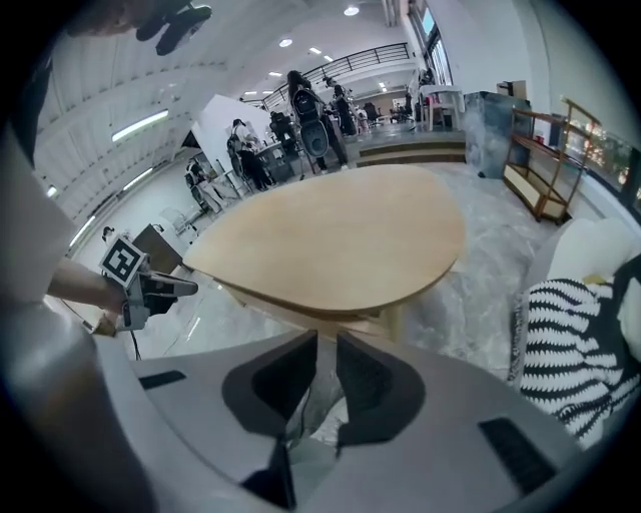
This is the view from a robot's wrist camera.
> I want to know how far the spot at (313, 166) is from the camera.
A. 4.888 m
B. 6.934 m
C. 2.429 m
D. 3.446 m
C.
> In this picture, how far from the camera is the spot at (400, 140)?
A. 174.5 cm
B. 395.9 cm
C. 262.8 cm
A.
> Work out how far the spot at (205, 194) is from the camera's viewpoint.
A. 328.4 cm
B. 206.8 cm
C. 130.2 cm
A.
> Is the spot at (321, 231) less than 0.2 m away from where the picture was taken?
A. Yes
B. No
B.
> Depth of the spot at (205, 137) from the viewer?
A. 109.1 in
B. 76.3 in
A.
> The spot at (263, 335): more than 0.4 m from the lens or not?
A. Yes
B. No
A.
